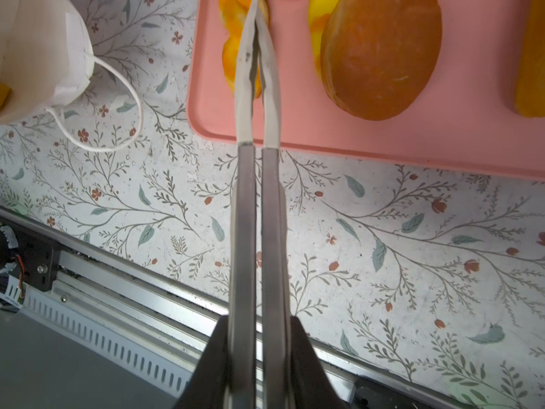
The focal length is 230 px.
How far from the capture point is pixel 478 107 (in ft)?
0.673

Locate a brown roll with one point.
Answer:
(377,57)

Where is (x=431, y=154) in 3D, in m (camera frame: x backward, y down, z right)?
(-0.214, -0.043, 0.143)

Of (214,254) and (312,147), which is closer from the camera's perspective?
(312,147)

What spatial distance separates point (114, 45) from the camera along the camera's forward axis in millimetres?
280

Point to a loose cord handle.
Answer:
(139, 103)

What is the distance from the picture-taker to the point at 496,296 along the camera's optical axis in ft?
0.697

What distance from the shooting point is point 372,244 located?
0.756 feet

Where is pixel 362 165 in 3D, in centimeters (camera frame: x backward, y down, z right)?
(-22.9, -3.6, 8.7)

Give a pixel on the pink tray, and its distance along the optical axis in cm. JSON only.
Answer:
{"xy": [396, 149], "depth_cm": 21.9}

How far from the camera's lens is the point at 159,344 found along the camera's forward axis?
0.934 ft

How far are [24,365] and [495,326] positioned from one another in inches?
23.92

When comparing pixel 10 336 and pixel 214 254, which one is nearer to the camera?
pixel 214 254

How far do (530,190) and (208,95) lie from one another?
0.312 metres

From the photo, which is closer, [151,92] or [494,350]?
[494,350]

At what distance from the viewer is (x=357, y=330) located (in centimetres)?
23.8

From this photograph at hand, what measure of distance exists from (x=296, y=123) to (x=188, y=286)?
0.218 metres

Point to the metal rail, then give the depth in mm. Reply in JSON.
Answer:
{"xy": [147, 283], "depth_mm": 293}

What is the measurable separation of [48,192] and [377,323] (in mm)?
454

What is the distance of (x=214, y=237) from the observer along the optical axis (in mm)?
264

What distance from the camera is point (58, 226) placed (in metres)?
0.313
